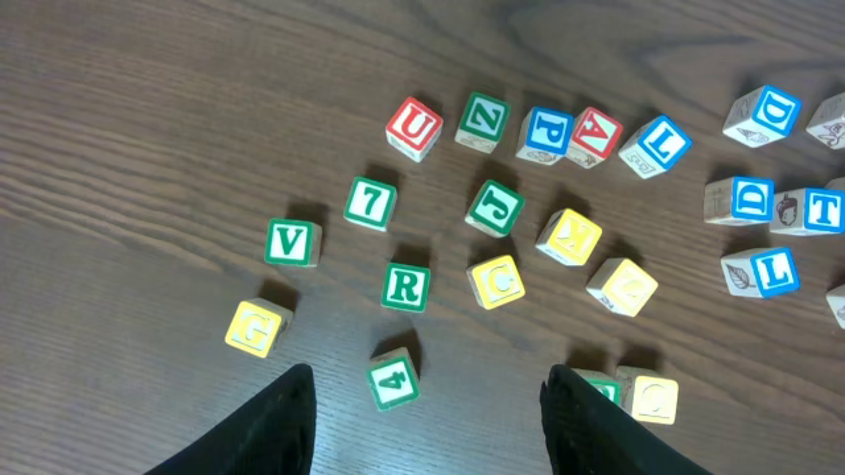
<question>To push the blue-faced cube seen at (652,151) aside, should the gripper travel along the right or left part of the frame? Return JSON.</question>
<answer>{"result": "right"}</answer>
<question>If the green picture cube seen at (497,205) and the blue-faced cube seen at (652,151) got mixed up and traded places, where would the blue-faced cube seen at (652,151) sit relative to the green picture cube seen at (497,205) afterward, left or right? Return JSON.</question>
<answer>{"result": "left"}</answer>
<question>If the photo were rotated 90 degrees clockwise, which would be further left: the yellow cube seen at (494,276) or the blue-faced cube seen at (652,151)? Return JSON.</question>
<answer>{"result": "the yellow cube"}</answer>
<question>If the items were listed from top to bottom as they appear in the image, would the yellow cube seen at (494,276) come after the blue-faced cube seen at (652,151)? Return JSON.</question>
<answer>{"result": "yes"}</answer>
